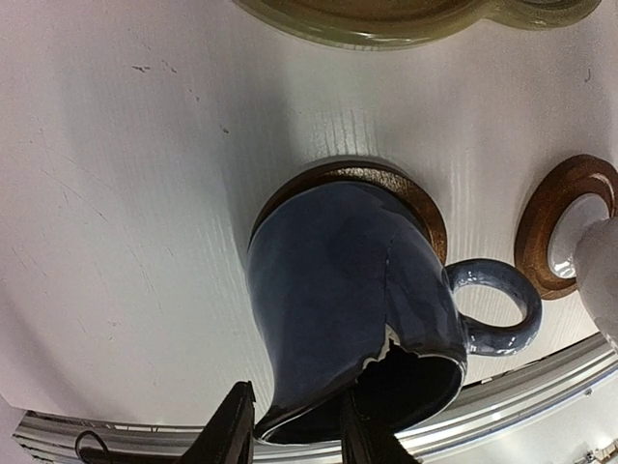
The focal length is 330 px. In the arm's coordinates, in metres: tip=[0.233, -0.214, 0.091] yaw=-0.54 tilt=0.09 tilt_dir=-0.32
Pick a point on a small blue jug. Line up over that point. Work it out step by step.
Small blue jug: at (338, 280)
Spot straight below the gripper: (298, 397)
Gap right in the image ≈ 0.016 m
Gap up in the image ≈ 0.025 m
Image right, in the arm's axes = (cos(yaw), sin(yaw)) = (cos(-0.54), sin(-0.54)) = (0.858, -0.514)
Image up, in the arm's axes = (-sin(yaw), cos(yaw)) = (0.514, 0.858)
Move = gap right * image right + gap up * image up = 0.016 * (0.858, -0.514) + 0.025 * (0.514, 0.858) = (0.027, 0.013) m
Goal = tip + move = (0.233, -0.214) + (0.027, 0.013) = (0.260, -0.201) m
Length of the move = sqrt(0.027^2 + 0.013^2) = 0.030 m
Lined up before moving (within 0.02 m)? 0.030 >= 0.02, so no
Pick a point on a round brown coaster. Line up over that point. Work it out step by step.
Round brown coaster: at (386, 178)
Spot straight below the gripper: (298, 397)
Gap right in the image ≈ 0.050 m
Gap up in the image ≈ 0.044 m
Image right, in the arm's axes = (cos(yaw), sin(yaw)) = (cos(-0.54), sin(-0.54)) = (0.858, -0.514)
Image up, in the arm's axes = (-sin(yaw), cos(yaw)) = (0.514, 0.858)
Move = gap right * image right + gap up * image up = 0.050 * (0.858, -0.514) + 0.044 * (0.514, 0.858) = (0.066, 0.012) m
Goal = tip + move = (0.233, -0.214) + (0.066, 0.012) = (0.299, -0.202) m
Length of the move = sqrt(0.066^2 + 0.012^2) = 0.067 m
Lined up before moving (within 0.02 m)? 0.067 >= 0.02, so no
